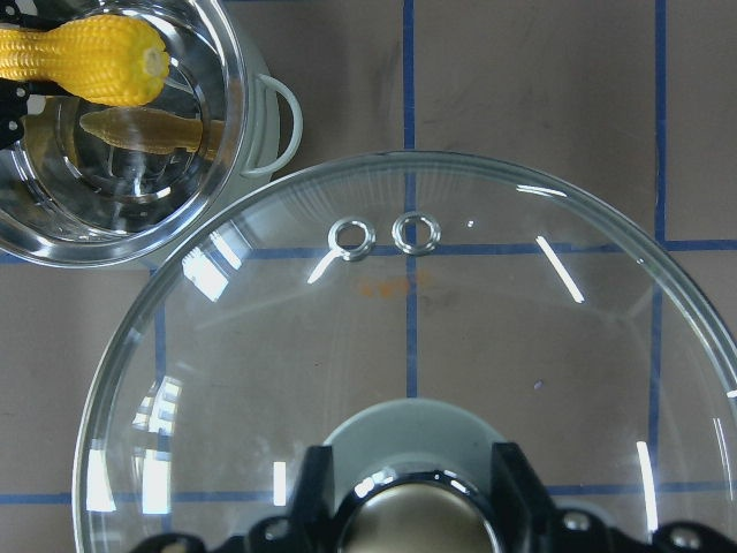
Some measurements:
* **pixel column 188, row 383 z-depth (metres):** 0.226
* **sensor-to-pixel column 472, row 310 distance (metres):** 0.485
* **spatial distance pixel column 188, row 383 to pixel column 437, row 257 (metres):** 0.298
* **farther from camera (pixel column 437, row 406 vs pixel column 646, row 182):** pixel column 646, row 182
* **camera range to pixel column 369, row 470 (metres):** 0.153
